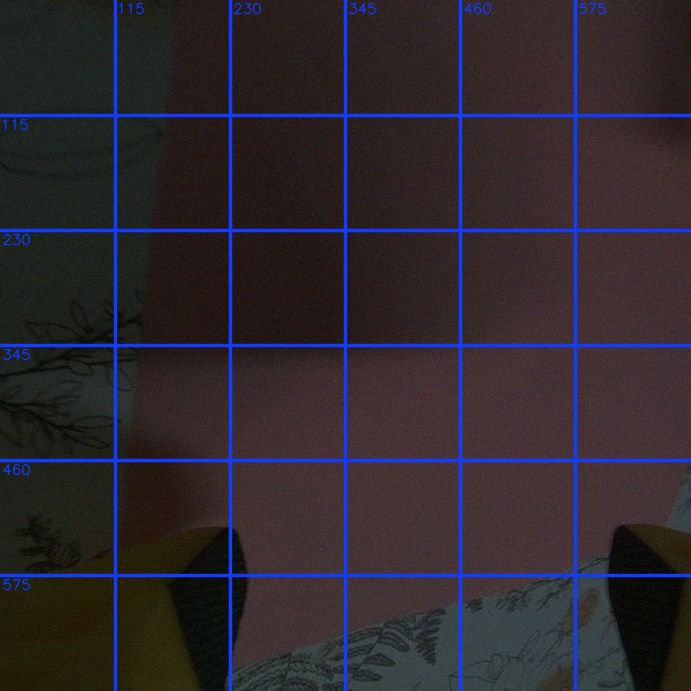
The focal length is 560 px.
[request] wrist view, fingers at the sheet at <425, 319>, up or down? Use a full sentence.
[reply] To aim directly at the sheet at <425, 319>, the end effector must shift, in its own camera frame, up.
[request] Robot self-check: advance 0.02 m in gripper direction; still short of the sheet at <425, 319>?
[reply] Yes.
